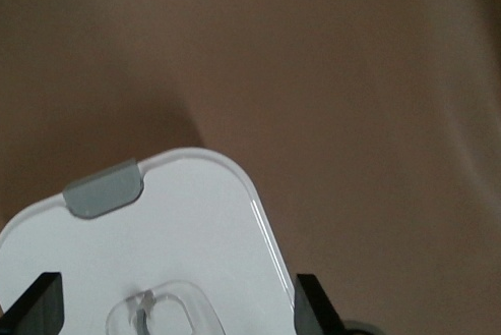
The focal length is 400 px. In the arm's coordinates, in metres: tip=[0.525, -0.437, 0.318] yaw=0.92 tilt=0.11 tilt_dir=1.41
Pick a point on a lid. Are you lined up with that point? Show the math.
Lid: at (178, 288)
Spot straight below the gripper: (172, 212)
Gap right in the image ≈ 0.004 m
Gap up in the image ≈ -0.066 m
Image right, in the arm's axes = (cos(yaw), sin(yaw)) = (cos(0.92), sin(0.92)) = (0.606, 0.796)
Image up, in the arm's axes = (-sin(yaw), cos(yaw)) = (-0.796, 0.606)
Move = gap right * image right + gap up * image up = 0.004 * (0.606, 0.796) + (-0.066) * (-0.796, 0.606) = (0.055, -0.037) m
New position = tip + move = (0.525, -0.437) + (0.055, -0.037) = (0.580, -0.474) m
Length of the move = sqrt(0.055^2 + (-0.037)^2) = 0.066 m
Lined up (within 0.02 m)? 0.066 >= 0.02, so no
